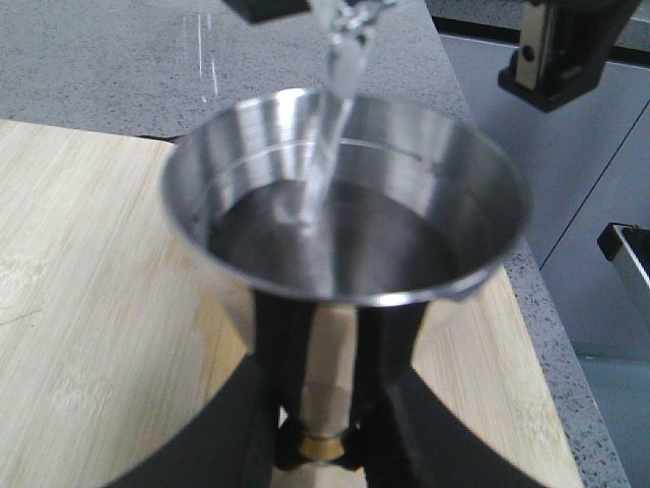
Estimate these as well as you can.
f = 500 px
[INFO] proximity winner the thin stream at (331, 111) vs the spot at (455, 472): spot at (455, 472)
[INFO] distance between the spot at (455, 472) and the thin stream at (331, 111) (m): 0.067
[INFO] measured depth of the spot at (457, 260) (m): 0.099
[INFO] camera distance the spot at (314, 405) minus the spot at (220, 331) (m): -0.119
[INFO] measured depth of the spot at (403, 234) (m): 0.112
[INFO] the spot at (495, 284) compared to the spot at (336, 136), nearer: spot at (336, 136)
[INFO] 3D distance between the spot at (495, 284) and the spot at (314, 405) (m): 0.185
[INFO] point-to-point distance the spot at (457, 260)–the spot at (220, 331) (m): 0.131
